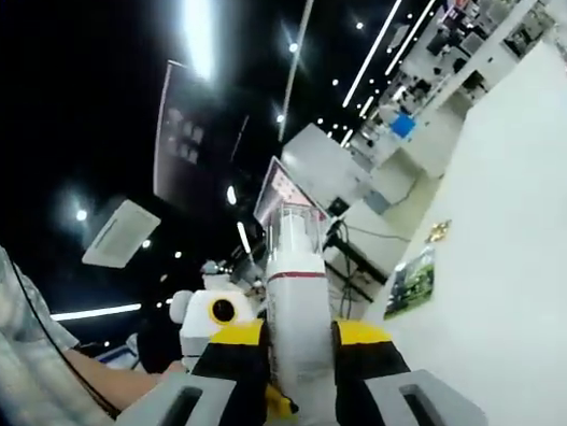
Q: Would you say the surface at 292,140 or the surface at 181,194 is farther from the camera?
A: The farther one is the surface at 292,140.
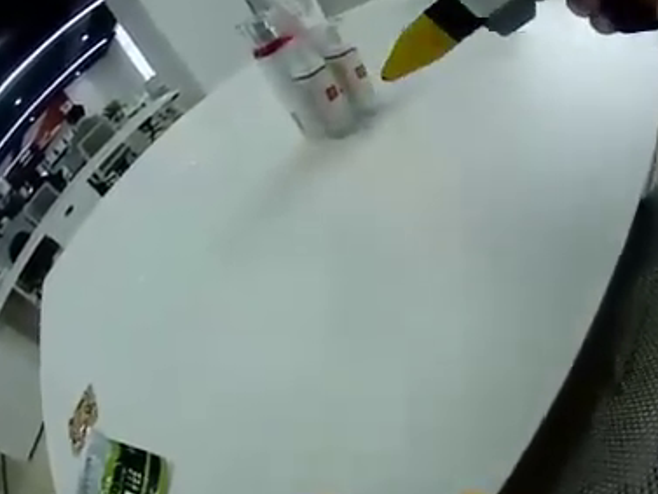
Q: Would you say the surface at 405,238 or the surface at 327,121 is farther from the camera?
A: The farther one is the surface at 327,121.
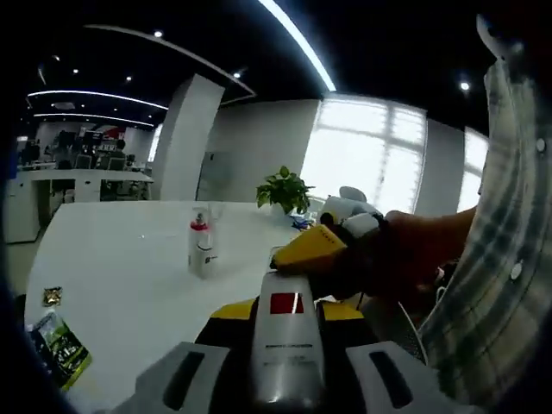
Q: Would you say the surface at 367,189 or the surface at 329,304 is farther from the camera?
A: The farther one is the surface at 367,189.
